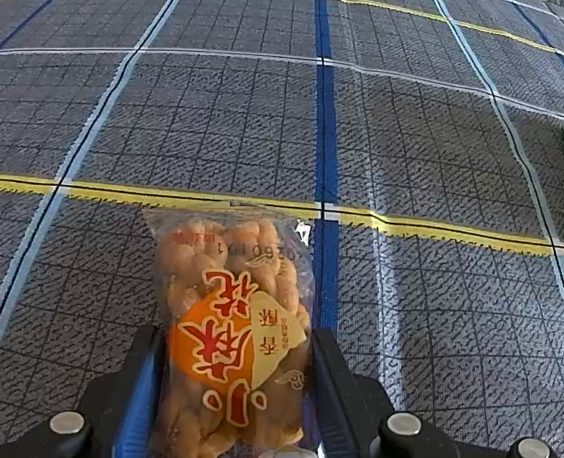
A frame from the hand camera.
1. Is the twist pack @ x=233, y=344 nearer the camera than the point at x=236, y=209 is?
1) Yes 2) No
1)
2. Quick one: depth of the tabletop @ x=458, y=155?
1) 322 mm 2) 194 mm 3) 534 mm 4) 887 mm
2)
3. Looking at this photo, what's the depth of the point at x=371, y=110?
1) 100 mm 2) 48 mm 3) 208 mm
3)
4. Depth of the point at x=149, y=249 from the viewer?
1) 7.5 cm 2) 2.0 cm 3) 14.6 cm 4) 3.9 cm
3)
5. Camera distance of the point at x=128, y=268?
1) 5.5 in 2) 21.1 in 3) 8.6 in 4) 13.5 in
1)
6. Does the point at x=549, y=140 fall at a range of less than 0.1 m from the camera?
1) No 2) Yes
1)
